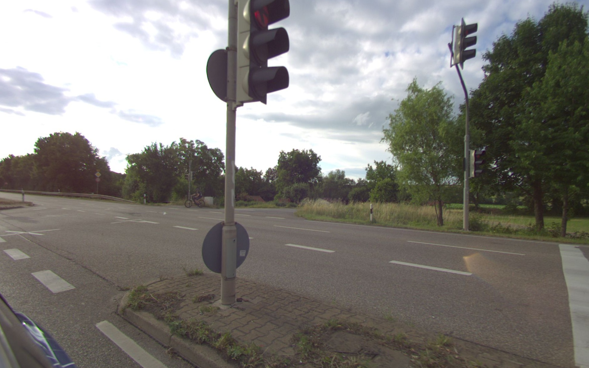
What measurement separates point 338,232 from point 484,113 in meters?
13.1

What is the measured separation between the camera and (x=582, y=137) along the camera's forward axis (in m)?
13.2

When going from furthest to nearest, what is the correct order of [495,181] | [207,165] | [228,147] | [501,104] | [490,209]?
1. [490,209]
2. [207,165]
3. [495,181]
4. [501,104]
5. [228,147]

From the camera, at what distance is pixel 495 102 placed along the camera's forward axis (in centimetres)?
1822

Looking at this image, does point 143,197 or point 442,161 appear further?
point 143,197

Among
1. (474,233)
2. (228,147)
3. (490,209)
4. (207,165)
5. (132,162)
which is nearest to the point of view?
(228,147)

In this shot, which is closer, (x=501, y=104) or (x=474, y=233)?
(x=474, y=233)

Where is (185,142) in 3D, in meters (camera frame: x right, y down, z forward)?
(-21.01, -7.75, 60.17)

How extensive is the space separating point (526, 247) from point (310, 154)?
6209 cm

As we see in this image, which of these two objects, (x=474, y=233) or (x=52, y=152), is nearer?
(x=474, y=233)

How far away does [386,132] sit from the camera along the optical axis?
20916mm

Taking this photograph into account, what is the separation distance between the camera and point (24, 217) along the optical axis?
1585 cm

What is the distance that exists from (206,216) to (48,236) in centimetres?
994

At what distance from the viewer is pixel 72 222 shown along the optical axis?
44.3 feet

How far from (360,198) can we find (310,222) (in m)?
26.3

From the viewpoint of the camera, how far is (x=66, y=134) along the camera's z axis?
64090mm

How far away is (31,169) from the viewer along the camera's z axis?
73.6 meters

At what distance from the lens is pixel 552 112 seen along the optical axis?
14.3m

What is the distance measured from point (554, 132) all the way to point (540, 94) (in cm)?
187

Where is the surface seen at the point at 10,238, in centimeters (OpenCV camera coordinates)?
(-821, 153, 900)

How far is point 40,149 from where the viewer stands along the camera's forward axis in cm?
6147

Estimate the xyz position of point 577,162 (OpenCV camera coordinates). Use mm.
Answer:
(12268, -904, 13698)

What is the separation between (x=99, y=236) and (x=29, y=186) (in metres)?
90.7
